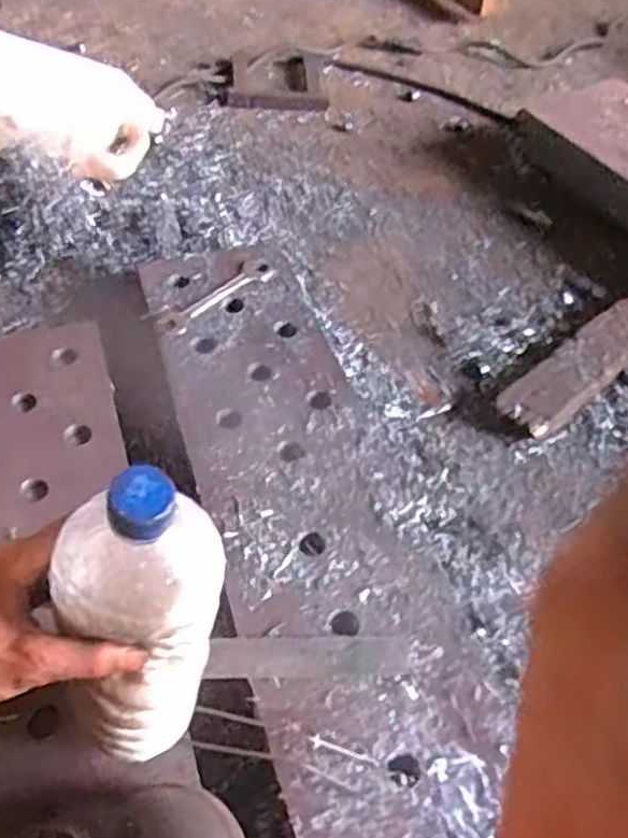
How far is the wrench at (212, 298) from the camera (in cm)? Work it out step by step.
Edge pixels: (161, 328), (269, 264)
True size across the view ≈ 15.0 cm
Apparent size = √((269 − 161)² + (328 − 264)²) = 126 px
Focal length ≈ 790 px
Depth = focal length × true size ÷ apparent size = 790 × 15.0 ÷ 126 = 94.0 cm
